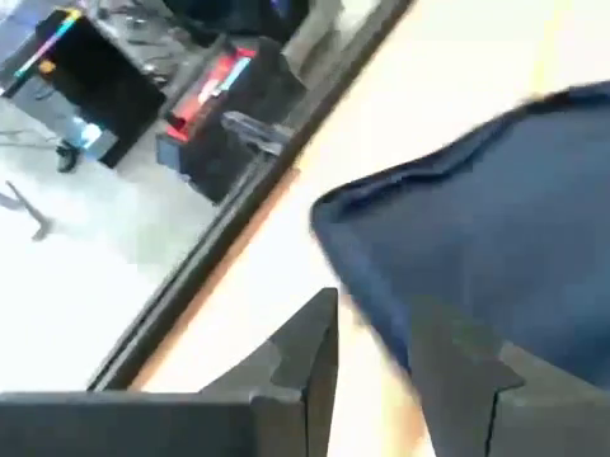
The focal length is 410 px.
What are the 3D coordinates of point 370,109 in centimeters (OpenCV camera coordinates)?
(5.7, -10.3, 35.5)

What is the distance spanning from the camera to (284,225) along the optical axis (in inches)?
13.22

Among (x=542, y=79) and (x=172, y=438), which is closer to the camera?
(x=172, y=438)

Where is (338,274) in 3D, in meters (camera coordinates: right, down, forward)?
(0.024, 0.032, 0.286)

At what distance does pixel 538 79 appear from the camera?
295 millimetres

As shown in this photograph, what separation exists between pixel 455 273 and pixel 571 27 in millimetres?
225

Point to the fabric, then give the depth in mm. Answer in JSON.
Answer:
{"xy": [559, 217], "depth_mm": 234}

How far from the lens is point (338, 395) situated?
0.833 ft

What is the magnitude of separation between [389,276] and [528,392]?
0.208m

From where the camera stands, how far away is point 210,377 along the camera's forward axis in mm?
300

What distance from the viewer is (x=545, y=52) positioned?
0.995 ft

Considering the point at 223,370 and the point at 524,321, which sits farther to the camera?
the point at 223,370

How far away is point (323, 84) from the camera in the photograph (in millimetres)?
374

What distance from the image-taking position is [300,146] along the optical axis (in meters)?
0.364

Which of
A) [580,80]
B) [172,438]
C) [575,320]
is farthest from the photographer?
[580,80]

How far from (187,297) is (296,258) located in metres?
0.098

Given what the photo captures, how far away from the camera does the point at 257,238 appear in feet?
1.123

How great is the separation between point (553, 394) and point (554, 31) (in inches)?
13.78
